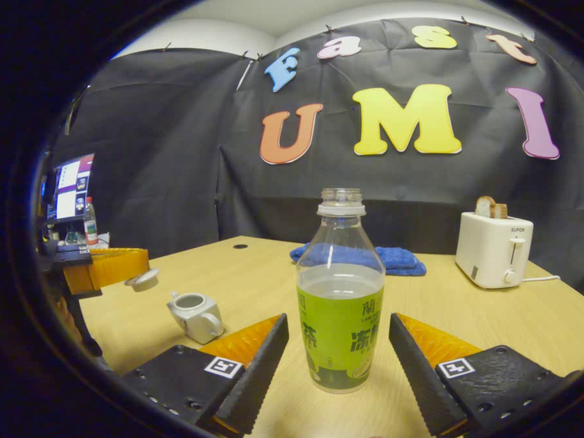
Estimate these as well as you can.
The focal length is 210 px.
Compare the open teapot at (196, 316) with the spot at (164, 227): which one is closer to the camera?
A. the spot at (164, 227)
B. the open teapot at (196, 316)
B. the open teapot at (196, 316)
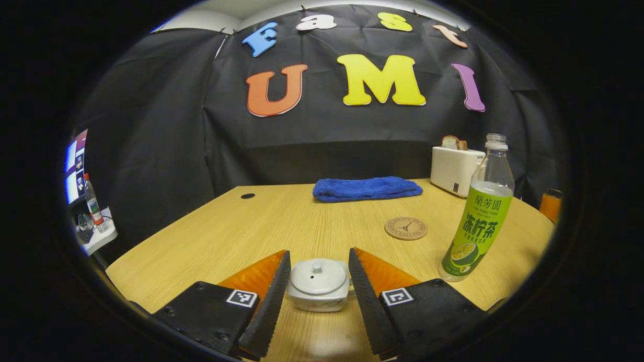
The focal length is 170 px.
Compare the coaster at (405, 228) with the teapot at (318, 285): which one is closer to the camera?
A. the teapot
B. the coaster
A. the teapot
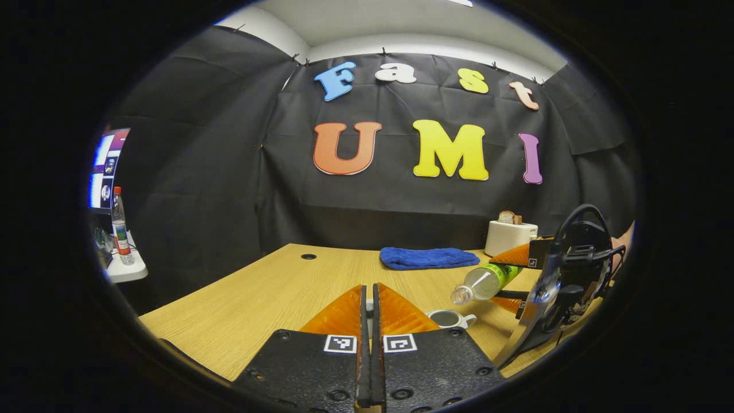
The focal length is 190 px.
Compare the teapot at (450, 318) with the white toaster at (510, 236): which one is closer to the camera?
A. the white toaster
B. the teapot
B. the teapot
